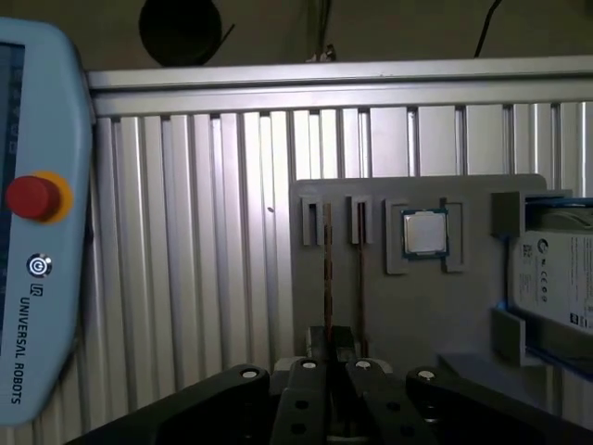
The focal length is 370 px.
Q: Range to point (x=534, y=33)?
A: 112.5 cm.
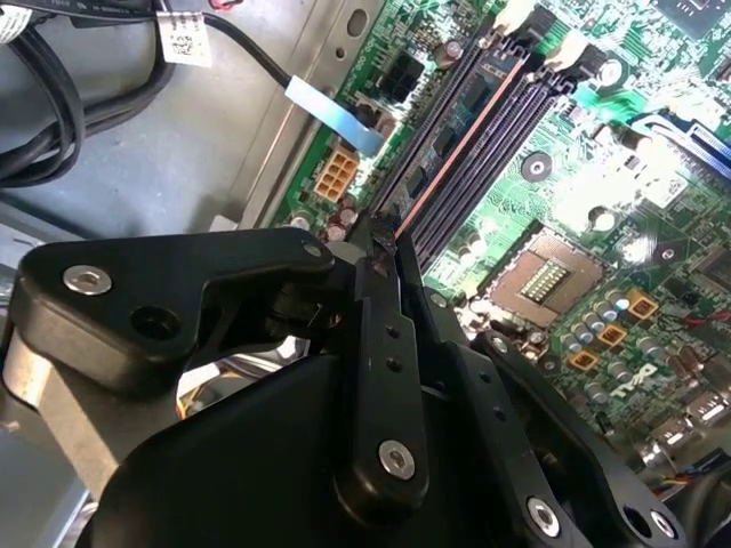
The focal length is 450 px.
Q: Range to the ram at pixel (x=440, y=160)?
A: 17.0 cm.
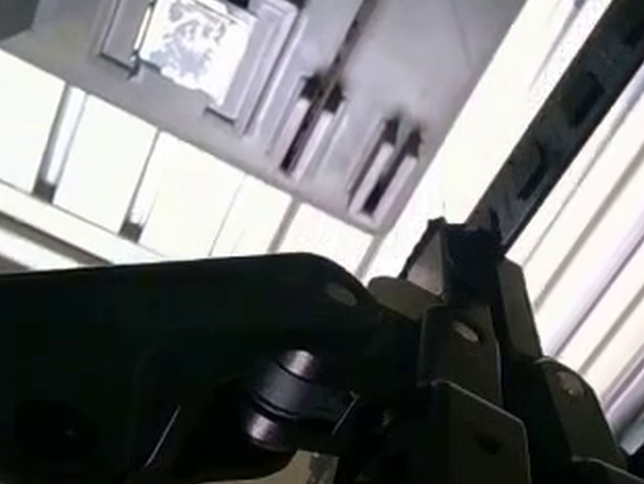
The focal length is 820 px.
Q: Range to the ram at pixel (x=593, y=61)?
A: 14.2 cm.
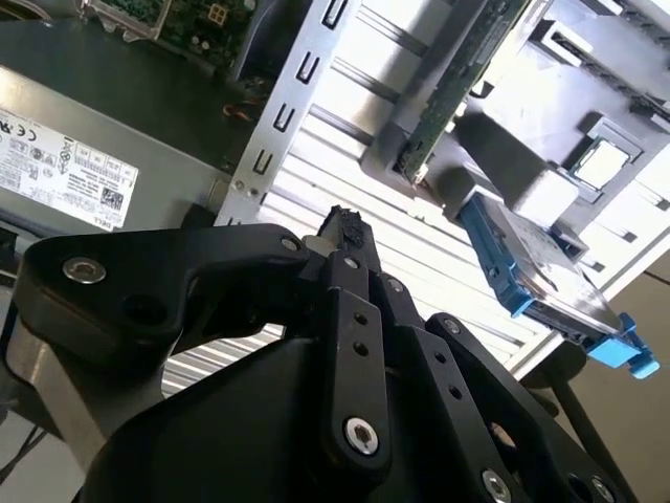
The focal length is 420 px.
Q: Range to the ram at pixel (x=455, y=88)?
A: 26.8 cm.
